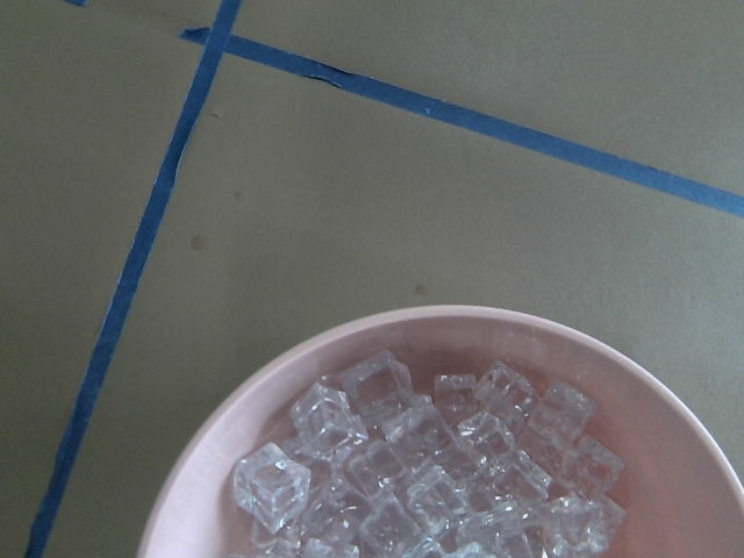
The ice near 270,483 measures 0.032m across.
